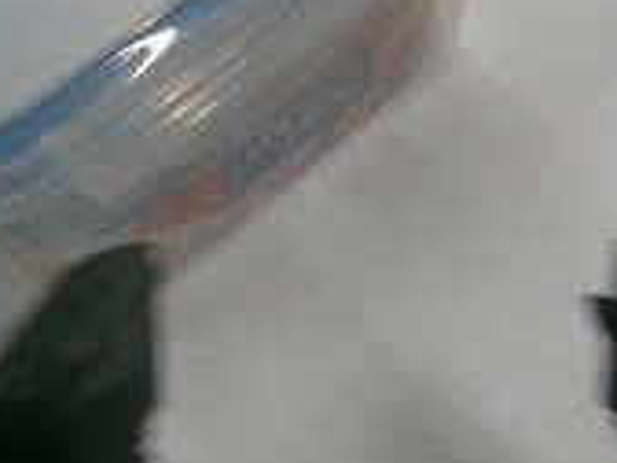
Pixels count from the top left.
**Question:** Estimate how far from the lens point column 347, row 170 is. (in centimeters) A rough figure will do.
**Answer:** 17

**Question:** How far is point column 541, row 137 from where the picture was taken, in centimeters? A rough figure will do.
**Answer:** 17

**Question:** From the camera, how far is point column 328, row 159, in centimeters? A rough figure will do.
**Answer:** 17

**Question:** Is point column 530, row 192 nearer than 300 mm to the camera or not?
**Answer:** Yes

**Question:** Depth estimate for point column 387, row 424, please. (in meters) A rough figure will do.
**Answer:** 0.15

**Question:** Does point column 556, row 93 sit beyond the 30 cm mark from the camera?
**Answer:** No

